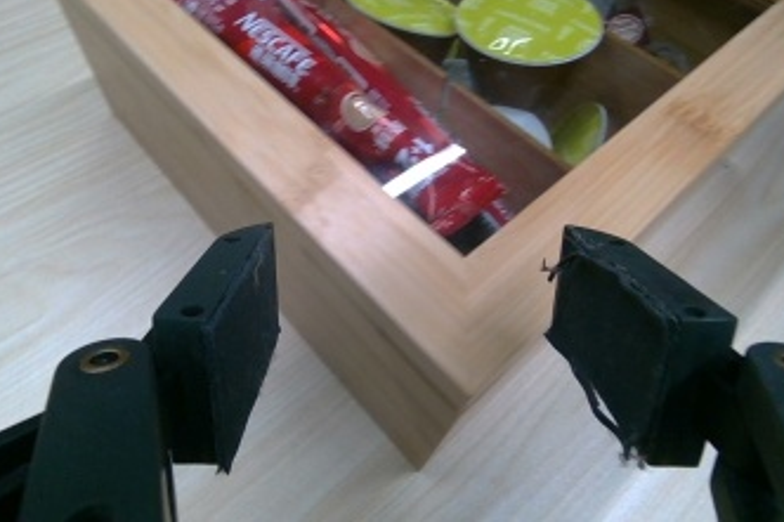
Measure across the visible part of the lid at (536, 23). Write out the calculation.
Actual size ≈ 5.3 cm
Edge pixels: (456, 23), (600, 23)
Size in the image = 600 - 456 = 144 px
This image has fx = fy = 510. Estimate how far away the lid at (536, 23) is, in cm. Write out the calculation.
Distance = focal length × actual size / size in the image = 510 × 5.3 / 144 = 18.8 cm
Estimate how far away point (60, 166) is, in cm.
24.3
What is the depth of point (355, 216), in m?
0.129
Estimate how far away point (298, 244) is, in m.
0.139
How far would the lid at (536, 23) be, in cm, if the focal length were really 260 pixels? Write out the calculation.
Distance = focal length × actual size / size in the image = 260 × 5.3 / 144 = 9.6 cm
